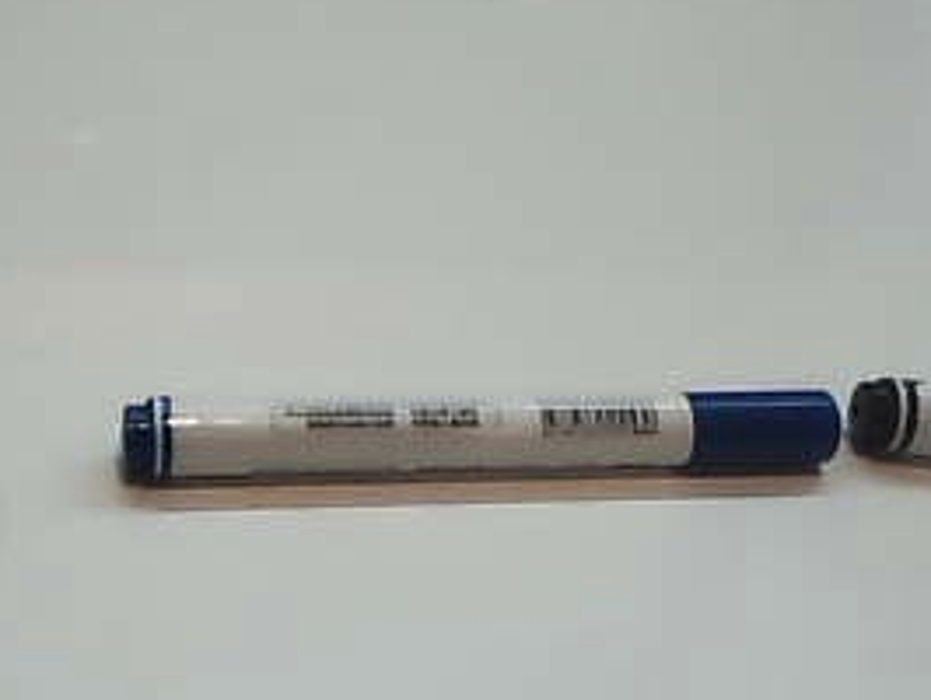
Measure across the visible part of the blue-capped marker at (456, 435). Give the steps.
Actual size ≈ 14.5 cm
Opposite edges: (120, 439), (841, 431)
Size in pixels = √((841 − 120)² + (439 − 431)²) = 721 px
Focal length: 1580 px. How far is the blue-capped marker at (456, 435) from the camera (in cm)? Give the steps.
Distance = focal length × actual size ÷ size in pixels = 1580 × 14.5 ÷ 721 = 31.8 cm
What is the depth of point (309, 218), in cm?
38.7
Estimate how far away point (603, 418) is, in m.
0.315
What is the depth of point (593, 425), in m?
0.314
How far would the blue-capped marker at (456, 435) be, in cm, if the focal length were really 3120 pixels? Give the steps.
Distance = focal length × actual size ÷ size in pixels = 3120 × 14.5 ÷ 721 = 62.7 cm
